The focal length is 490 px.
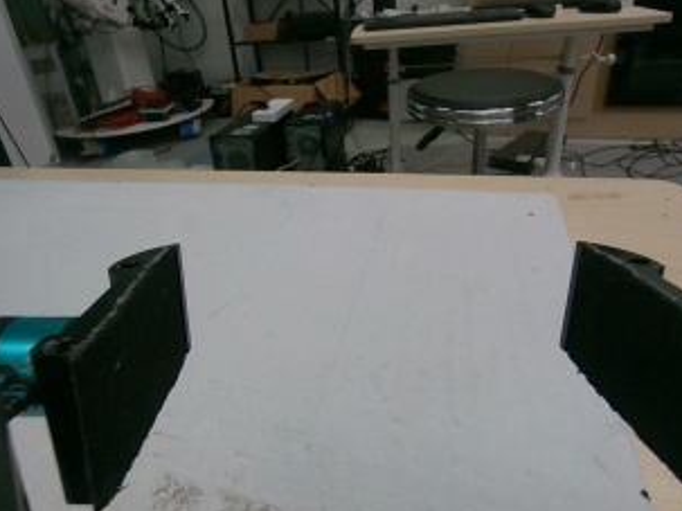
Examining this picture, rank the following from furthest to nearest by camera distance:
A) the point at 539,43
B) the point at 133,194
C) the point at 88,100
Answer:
the point at 88,100
the point at 539,43
the point at 133,194

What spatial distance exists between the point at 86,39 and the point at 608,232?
9.862ft

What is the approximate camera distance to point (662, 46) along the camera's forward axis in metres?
2.097

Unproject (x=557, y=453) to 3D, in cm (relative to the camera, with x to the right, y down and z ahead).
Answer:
(8.0, 7.3, 18.3)

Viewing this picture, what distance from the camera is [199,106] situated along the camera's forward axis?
2.981 m

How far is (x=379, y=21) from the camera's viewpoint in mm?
1406

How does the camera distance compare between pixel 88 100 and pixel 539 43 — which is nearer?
pixel 539 43

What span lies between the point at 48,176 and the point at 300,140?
125.3 cm

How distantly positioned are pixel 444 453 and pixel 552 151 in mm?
1756

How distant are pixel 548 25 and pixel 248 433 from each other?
136.4 centimetres

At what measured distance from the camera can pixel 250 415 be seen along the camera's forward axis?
207 mm

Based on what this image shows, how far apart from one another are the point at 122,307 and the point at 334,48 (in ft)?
10.482

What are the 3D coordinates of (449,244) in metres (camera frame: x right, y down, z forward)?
(0.069, -0.007, 0.318)

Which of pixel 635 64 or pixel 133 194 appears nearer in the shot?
pixel 133 194

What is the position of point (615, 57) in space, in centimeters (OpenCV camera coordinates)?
(119.4, -86.4, 216.0)

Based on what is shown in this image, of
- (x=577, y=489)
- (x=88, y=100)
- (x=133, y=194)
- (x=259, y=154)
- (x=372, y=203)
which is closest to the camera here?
(x=577, y=489)

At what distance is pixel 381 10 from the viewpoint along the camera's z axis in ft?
5.501

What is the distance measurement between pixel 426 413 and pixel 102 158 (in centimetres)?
282.0

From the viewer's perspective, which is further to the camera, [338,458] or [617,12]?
[617,12]

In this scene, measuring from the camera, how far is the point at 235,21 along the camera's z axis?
123.72 inches

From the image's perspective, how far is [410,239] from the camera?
1.068 ft

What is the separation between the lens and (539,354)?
22.7cm

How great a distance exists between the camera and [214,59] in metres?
3.258
